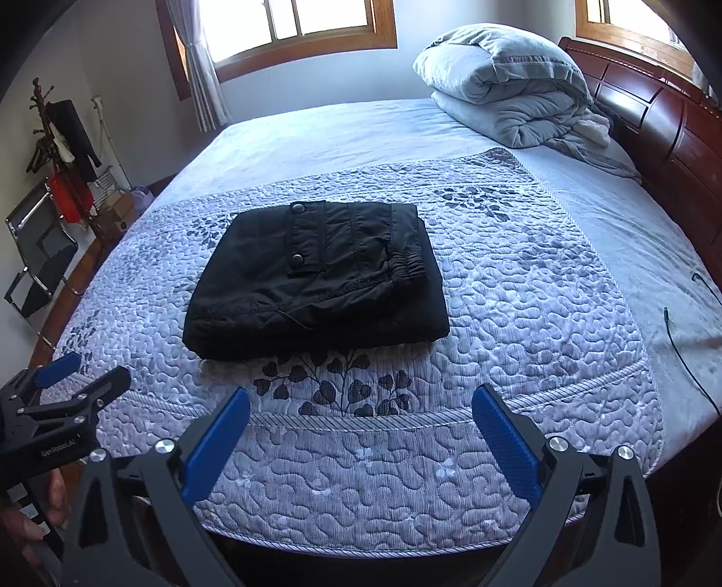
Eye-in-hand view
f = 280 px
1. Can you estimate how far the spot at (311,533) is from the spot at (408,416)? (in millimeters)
I get 171 mm.
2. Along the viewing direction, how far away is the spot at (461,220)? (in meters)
0.483 m, roughly.
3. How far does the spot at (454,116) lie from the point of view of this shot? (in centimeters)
90.7 cm from the camera.
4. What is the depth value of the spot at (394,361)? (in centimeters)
Roughly 32.7 cm.
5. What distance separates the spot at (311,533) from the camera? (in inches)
8.4 in.
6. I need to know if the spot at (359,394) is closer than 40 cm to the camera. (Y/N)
Y
